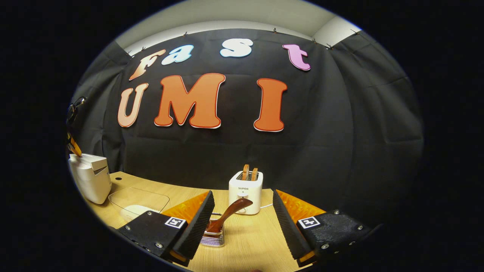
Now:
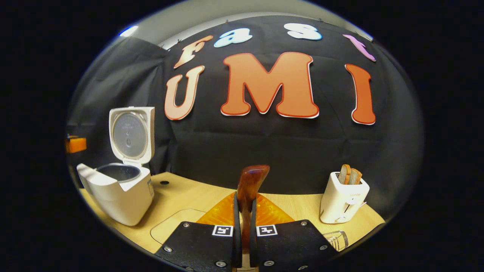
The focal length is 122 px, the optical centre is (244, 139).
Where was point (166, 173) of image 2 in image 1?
[119, 172]
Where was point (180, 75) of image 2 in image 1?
[132, 89]
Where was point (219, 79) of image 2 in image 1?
[156, 96]
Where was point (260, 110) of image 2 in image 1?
[179, 122]
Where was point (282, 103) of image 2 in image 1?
[194, 117]
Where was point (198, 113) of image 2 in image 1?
[140, 123]
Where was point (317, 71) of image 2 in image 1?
[228, 88]
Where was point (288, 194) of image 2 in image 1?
[207, 188]
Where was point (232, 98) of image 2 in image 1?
[161, 113]
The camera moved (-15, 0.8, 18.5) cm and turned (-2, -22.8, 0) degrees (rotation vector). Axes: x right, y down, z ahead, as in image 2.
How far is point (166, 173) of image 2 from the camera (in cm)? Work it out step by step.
In image 1: (119, 172)
Lens distortion: too large to triangulate
Depth ≈ 65.0 cm
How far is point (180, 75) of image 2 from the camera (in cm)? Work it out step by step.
In image 1: (132, 89)
Lens distortion: too large to triangulate
Depth ≈ 53.5 cm
